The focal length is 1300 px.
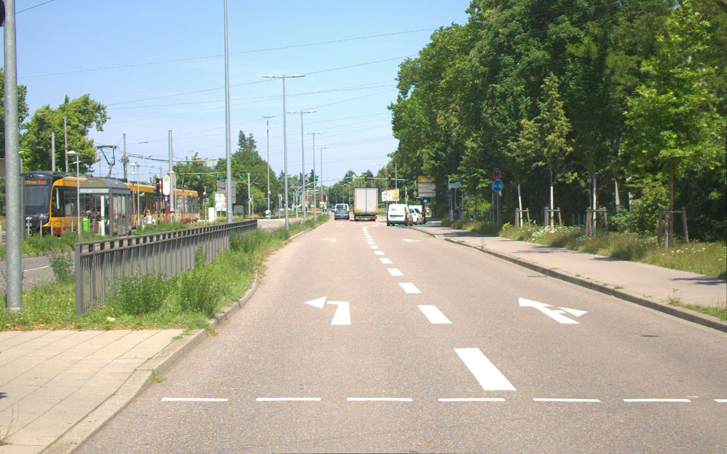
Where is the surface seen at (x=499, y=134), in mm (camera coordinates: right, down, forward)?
(7511, -4729, 70519)

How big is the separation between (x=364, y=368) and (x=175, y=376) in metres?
1.77

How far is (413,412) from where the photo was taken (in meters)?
9.50

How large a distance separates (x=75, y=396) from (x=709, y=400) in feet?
16.0

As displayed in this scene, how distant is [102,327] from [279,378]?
4.00 meters

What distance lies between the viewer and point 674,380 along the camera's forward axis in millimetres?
11272

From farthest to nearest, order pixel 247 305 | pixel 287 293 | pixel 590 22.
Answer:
pixel 590 22, pixel 287 293, pixel 247 305

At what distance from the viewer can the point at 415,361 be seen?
41.2ft

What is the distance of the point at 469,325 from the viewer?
1632 centimetres

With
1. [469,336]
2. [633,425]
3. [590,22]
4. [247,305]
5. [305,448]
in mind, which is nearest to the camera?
[305,448]

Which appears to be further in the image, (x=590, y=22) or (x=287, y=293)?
(x=590, y=22)

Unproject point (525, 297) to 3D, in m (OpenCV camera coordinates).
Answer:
(2.73, 1.24, 21.52)

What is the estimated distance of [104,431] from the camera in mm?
8421

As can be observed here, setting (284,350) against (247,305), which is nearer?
(284,350)

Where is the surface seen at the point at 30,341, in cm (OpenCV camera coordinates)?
(-343, 123, 1345)

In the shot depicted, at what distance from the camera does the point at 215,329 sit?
576 inches

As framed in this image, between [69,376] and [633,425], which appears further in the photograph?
[69,376]

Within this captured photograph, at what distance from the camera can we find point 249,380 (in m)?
11.2

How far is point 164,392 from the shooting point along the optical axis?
10.4 m

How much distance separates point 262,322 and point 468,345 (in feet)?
12.2

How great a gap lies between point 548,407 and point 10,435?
3.91 meters

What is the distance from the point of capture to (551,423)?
905cm

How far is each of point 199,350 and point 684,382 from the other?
4812 mm
